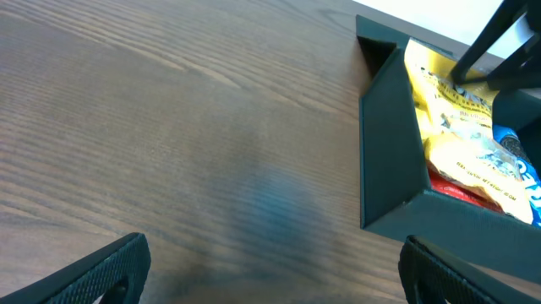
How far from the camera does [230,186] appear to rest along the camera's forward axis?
0.23 meters

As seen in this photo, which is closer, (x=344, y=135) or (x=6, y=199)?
(x=6, y=199)

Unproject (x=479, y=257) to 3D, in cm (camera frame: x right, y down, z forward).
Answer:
(18.2, 9.2, 24.0)

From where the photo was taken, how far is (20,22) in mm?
267

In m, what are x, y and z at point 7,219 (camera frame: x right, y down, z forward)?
(-0.169, 0.043, 0.173)

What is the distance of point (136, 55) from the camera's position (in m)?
0.28

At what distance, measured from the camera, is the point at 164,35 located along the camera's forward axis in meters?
0.32

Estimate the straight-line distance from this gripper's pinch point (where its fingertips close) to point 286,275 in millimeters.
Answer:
121

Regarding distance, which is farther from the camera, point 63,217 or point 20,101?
point 20,101

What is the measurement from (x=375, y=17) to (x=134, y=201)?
1.715ft

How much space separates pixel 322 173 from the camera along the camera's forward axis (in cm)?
26.5

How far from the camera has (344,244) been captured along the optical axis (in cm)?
22.8

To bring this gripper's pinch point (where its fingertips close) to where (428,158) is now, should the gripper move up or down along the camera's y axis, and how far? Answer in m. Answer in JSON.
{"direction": "up", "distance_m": 0.030}

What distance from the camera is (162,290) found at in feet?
0.57

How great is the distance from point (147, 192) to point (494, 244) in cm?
27.4

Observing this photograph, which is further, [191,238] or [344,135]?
[344,135]

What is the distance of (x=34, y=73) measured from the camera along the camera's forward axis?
23.8 cm

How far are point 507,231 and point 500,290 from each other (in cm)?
18.2

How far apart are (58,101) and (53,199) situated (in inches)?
3.61

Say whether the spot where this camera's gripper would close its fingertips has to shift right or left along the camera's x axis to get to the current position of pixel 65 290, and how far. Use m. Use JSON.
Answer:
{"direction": "left", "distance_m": 0.044}

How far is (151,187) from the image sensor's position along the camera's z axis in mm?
210

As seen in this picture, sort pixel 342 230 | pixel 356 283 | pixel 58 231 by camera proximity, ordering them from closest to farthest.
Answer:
pixel 58 231, pixel 356 283, pixel 342 230

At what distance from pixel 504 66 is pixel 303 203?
20.7 centimetres

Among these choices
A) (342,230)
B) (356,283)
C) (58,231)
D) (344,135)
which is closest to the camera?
(58,231)

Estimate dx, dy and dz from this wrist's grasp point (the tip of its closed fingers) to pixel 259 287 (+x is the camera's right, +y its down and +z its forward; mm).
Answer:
(-9, 61, 96)

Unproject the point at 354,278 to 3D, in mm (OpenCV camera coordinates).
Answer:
(64, 99, 214)

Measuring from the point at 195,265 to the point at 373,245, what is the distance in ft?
0.48
